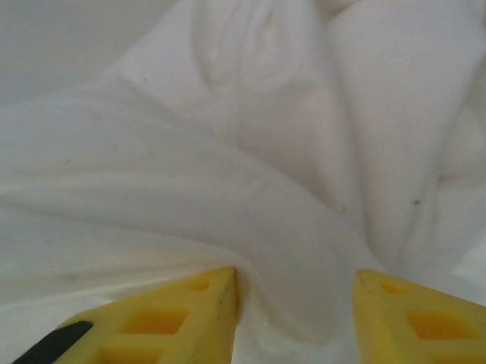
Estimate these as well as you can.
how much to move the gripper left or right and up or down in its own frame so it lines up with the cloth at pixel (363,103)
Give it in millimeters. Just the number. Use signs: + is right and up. (24, 31)
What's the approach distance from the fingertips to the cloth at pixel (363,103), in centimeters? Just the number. 5.9
